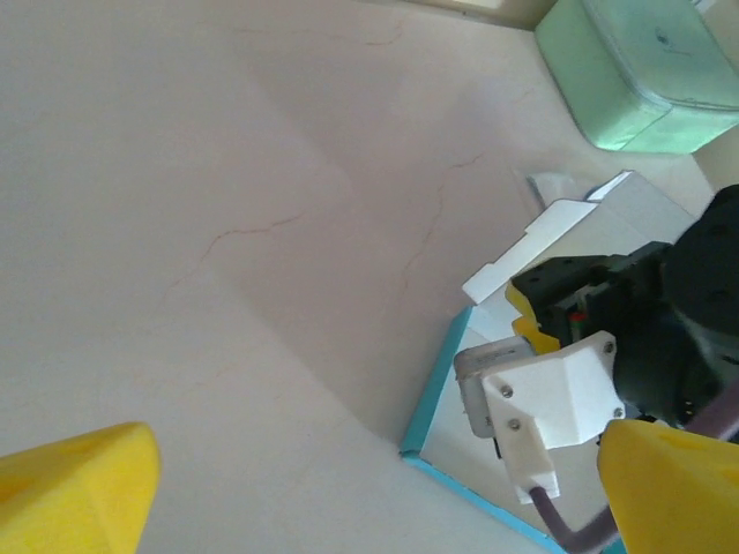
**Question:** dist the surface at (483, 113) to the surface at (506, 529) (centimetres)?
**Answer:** Around 43 centimeters.

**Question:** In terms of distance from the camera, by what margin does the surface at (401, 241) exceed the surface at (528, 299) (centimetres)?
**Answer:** Around 15 centimeters.

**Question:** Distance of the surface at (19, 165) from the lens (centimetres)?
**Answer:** Around 31 centimeters.

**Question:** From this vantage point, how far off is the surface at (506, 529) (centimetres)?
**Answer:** Around 34 centimeters.

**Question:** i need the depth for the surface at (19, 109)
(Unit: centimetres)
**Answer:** Around 33 centimeters.

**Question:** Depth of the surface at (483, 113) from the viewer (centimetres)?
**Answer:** Around 53 centimeters.

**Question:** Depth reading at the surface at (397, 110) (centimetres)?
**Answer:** Around 48 centimeters.

